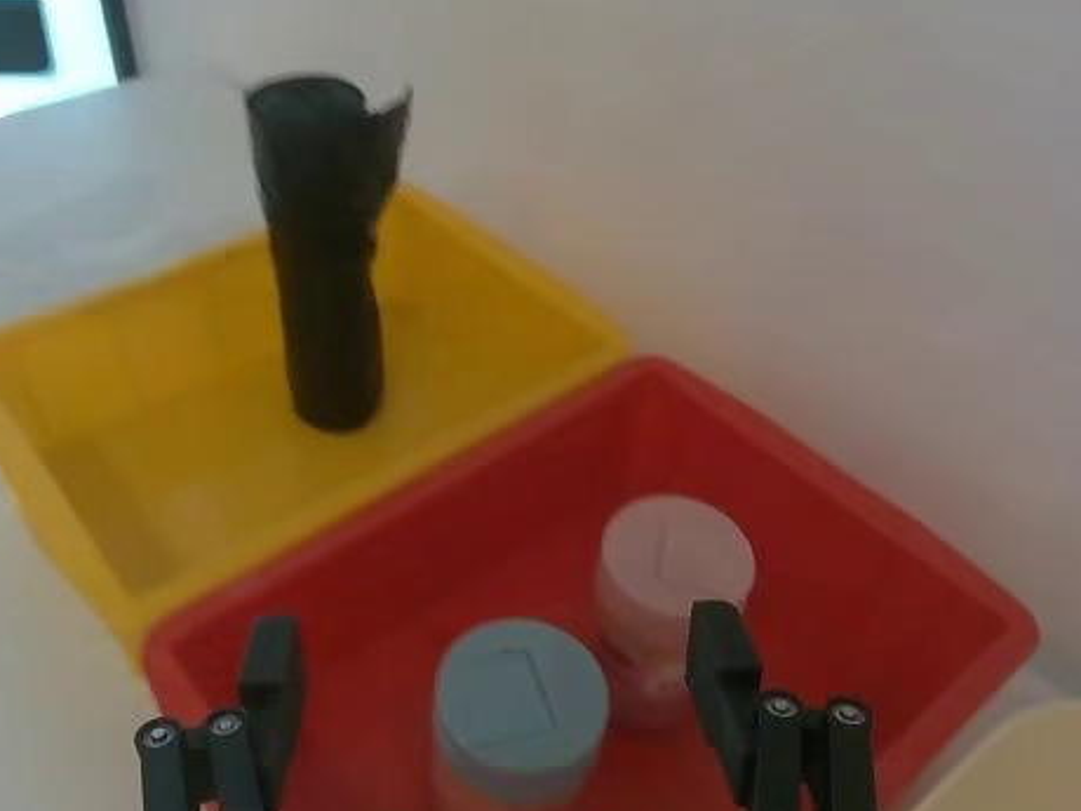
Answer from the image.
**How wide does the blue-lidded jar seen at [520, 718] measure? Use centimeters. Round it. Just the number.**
5

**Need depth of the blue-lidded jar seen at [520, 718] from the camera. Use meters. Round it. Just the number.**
0.26

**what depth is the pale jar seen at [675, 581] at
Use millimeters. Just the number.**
297

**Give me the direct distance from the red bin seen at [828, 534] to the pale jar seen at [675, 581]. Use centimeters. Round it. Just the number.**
9

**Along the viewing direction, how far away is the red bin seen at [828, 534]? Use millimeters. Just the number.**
355

